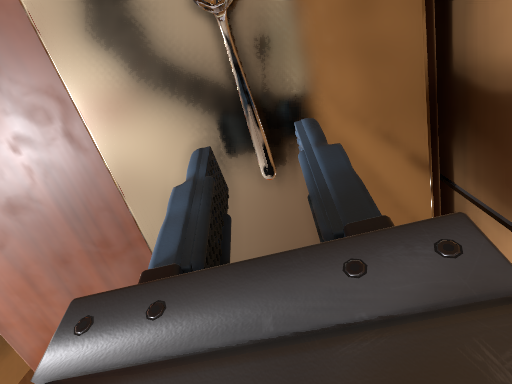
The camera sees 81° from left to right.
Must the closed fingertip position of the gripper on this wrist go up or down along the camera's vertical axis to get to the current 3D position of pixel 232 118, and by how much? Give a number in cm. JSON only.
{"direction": "up", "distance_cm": 2.6}

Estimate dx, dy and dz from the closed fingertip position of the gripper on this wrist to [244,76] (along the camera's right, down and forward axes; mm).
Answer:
(-8, -43, 5)

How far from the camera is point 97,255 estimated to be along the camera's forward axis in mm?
236

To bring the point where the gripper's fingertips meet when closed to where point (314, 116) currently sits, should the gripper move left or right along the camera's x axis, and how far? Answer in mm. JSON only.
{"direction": "right", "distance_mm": 33}

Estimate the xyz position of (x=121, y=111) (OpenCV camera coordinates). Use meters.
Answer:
(-0.079, -0.047, 0.176)

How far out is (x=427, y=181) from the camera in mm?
191

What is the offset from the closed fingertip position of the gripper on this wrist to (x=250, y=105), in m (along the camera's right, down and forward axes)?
(-0.005, -0.030, 0.013)

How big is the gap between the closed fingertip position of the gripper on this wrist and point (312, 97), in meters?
0.05

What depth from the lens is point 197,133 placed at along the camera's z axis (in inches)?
7.12

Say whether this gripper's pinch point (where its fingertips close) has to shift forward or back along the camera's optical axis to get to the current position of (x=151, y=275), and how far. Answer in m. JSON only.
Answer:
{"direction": "back", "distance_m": 0.067}

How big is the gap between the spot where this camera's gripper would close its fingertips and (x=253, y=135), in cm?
2.9

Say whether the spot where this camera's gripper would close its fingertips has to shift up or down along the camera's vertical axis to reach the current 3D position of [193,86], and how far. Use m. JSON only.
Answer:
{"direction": "up", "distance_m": 0.042}

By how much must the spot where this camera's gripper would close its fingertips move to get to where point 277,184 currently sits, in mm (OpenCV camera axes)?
(12, 13, 42)

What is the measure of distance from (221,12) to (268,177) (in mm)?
92

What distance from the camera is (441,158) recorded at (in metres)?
0.22

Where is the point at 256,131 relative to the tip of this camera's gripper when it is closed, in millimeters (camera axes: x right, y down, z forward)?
(-1, -18, 23)

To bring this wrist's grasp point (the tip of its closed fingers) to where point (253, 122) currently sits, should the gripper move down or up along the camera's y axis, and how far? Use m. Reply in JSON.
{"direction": "up", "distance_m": 0.022}

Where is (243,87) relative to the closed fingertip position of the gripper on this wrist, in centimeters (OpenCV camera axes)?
(-0.8, -3.8, 0.8)
